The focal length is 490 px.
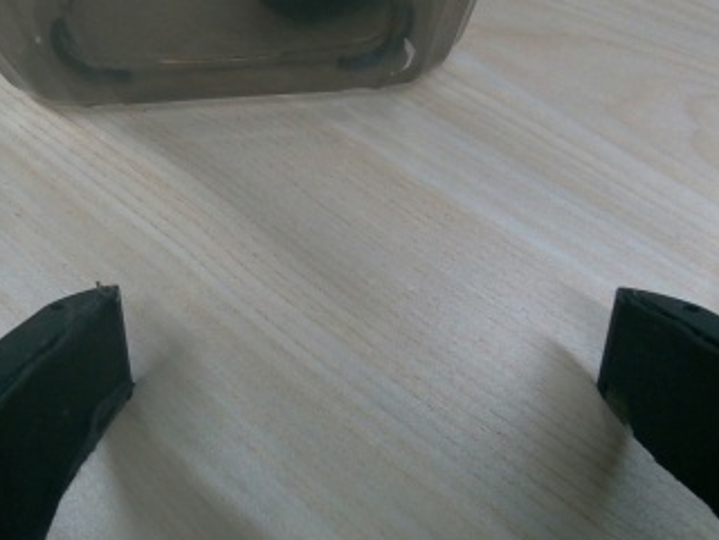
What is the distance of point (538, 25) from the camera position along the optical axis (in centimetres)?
15.2

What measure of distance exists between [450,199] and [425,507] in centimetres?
6.9

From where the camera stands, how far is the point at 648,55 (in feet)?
0.487

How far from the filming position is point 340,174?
4.79 inches

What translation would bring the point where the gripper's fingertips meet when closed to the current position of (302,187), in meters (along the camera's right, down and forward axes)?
(-0.014, -0.027, 0.006)

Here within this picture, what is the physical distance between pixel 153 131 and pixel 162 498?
0.290ft

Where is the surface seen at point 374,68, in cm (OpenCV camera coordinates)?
(0.4, -5.6, 13.6)

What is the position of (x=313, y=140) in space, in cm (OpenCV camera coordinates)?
(-1.2, -3.3, 12.6)

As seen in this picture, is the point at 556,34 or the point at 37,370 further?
the point at 556,34

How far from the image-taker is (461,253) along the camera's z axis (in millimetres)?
114

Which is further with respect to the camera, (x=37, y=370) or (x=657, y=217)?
(x=657, y=217)

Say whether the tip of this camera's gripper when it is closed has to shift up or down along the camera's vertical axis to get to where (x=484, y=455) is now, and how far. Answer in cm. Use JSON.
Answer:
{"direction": "down", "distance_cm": 2.9}

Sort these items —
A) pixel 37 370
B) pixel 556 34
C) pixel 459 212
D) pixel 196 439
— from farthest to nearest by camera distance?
pixel 556 34, pixel 459 212, pixel 196 439, pixel 37 370

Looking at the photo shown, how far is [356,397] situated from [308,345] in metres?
0.014

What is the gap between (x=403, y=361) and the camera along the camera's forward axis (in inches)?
4.01

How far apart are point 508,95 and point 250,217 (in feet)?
0.260

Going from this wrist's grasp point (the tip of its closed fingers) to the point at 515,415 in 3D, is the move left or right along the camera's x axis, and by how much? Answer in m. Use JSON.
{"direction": "right", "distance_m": 0.031}

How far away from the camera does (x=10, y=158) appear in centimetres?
11.7

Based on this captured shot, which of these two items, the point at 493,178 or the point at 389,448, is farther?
the point at 493,178

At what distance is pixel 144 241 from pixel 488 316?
0.079 meters

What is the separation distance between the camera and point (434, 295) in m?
0.109

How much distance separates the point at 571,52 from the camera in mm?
147

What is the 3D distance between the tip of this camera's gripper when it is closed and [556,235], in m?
0.049

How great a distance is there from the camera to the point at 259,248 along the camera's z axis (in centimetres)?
11.1

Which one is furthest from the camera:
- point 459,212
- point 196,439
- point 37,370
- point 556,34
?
point 556,34

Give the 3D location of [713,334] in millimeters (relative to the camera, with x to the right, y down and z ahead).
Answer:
(47, 9, 69)
